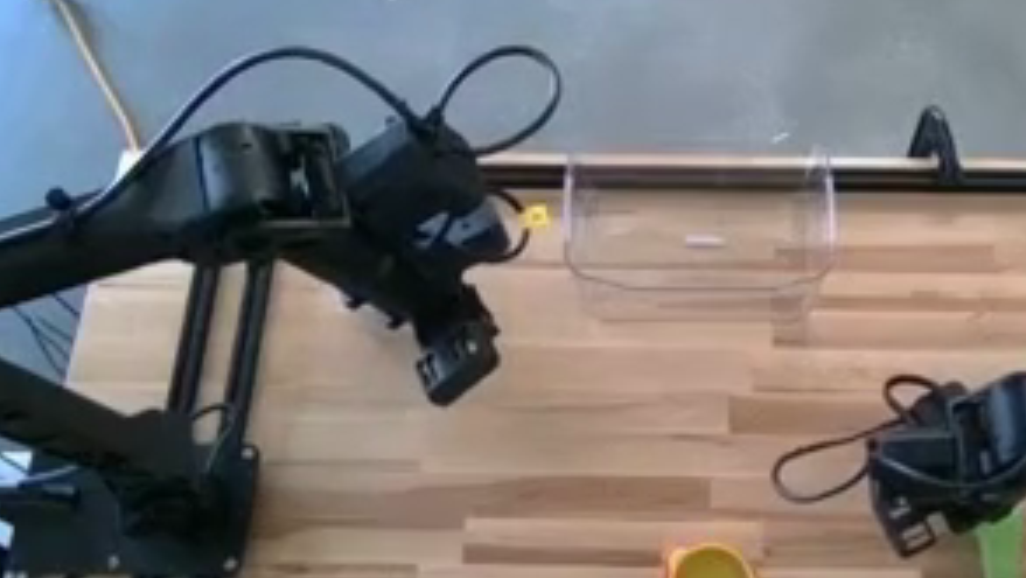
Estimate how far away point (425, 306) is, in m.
0.778
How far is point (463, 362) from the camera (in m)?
0.745
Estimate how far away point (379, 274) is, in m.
0.734
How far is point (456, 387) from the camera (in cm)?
75.4
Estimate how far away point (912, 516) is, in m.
0.939
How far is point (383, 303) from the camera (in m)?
0.761
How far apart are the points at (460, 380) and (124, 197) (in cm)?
23.2
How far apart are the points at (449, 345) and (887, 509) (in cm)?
40.7
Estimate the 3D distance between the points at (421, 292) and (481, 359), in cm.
6.7
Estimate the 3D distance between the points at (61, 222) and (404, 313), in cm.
22.1
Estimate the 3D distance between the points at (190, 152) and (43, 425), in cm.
27.6
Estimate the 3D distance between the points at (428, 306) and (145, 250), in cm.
19.2
